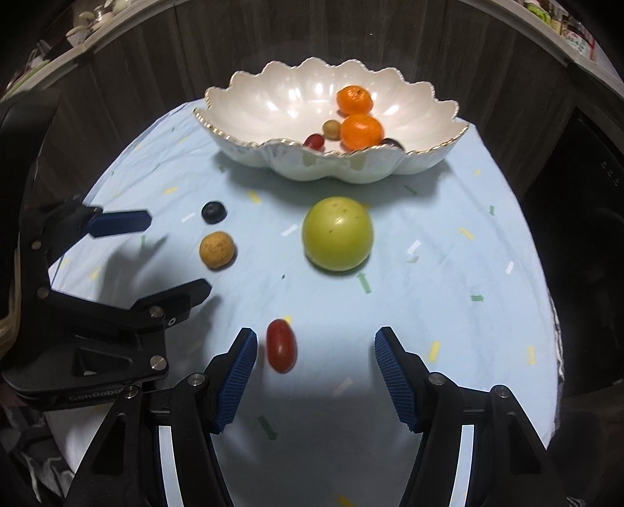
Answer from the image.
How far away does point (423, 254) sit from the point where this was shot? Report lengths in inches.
About 6.7 in.

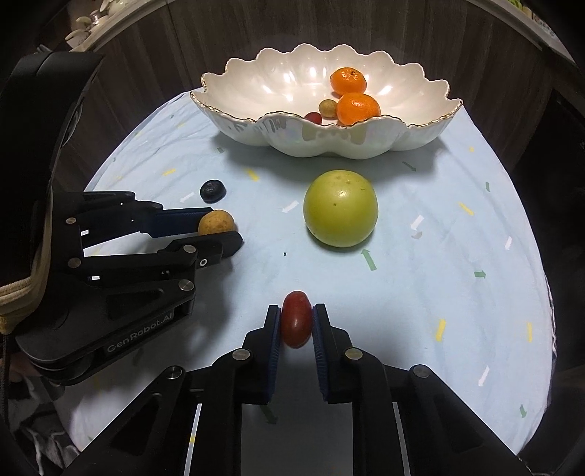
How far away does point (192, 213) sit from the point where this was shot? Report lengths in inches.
About 5.7 in.

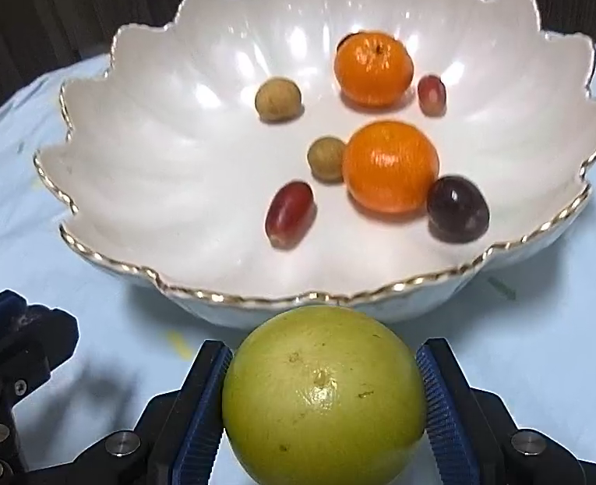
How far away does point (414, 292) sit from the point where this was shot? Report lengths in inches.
About 5.2 in.

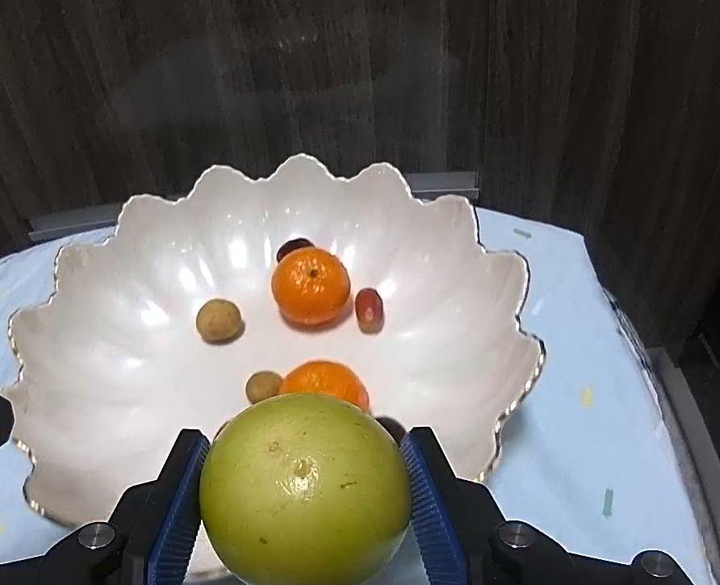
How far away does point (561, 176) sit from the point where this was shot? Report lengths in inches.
About 21.8 in.

